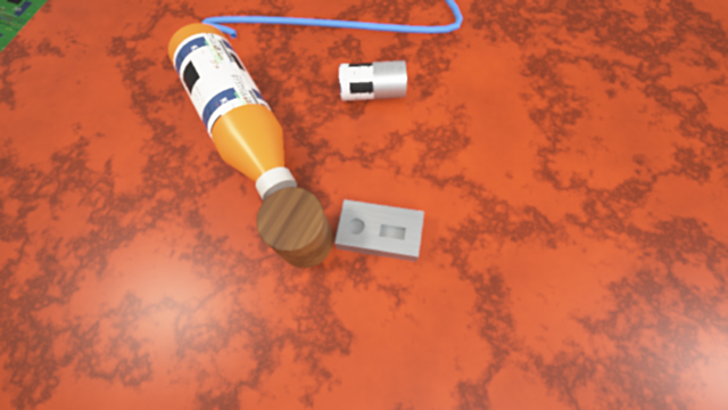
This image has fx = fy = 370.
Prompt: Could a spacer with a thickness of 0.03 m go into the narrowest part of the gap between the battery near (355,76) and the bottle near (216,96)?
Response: yes

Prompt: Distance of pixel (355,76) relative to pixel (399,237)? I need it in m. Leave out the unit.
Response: 0.15

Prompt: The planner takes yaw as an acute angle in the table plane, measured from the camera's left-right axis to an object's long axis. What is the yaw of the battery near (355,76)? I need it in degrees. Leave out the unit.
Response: 2

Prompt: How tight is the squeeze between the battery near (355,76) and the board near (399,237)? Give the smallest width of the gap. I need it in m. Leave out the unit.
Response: 0.10

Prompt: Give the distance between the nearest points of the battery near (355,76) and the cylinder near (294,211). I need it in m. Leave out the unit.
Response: 0.11

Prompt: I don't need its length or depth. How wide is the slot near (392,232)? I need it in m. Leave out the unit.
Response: 0.01

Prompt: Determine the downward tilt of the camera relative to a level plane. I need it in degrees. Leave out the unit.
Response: 68

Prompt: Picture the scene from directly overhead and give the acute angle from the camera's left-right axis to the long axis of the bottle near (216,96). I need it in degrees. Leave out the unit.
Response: 59

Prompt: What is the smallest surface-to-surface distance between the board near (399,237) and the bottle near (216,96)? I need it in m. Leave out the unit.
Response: 0.04

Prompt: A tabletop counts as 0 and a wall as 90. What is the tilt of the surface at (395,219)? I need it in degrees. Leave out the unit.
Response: 1

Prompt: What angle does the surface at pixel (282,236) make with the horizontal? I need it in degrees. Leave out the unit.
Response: 0

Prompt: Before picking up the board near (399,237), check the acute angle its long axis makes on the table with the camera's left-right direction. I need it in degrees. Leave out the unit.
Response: 10

